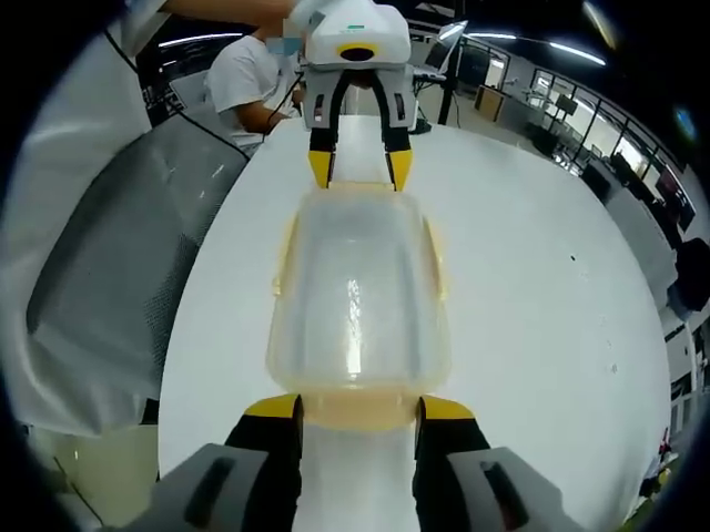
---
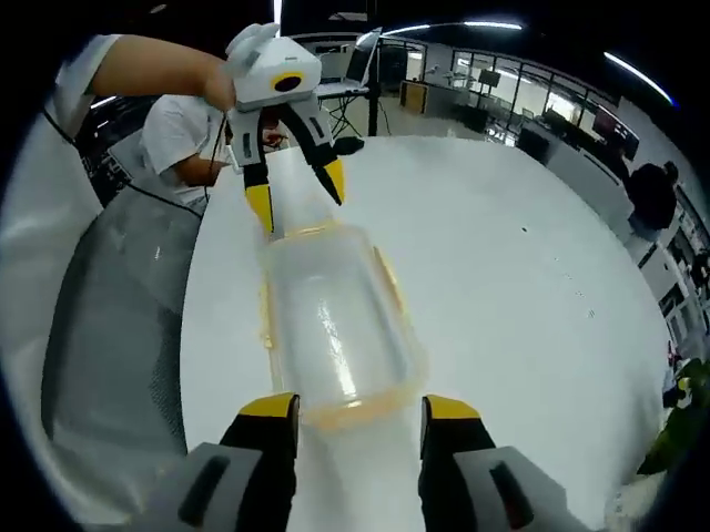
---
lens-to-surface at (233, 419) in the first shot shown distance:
0.156m
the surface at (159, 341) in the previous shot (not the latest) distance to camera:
0.194m
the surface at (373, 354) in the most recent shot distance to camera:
0.231m
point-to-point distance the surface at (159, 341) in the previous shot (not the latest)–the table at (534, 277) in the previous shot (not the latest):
0.484m
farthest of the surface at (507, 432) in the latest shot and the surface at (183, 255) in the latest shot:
The surface at (183, 255) in the latest shot
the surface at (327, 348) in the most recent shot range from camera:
0.234m
